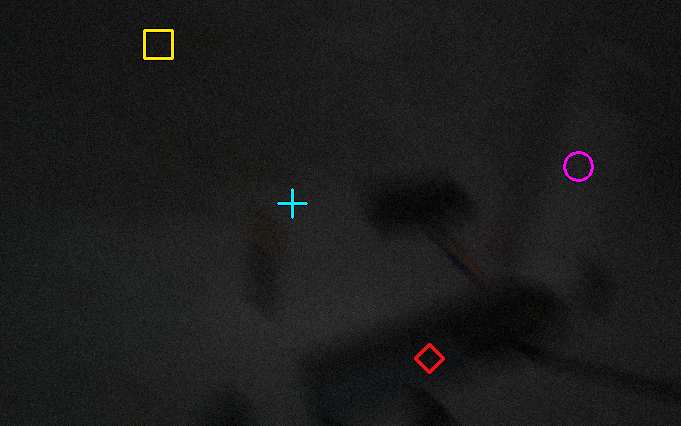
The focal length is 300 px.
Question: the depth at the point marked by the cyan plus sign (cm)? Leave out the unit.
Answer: 15.5

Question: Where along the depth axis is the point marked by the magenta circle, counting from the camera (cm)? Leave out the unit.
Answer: 18.0

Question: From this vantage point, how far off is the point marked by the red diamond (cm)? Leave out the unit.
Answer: 18.8

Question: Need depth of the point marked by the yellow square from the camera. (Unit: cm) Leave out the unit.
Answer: 12.5

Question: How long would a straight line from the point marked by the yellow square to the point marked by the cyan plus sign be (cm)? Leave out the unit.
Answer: 8.3

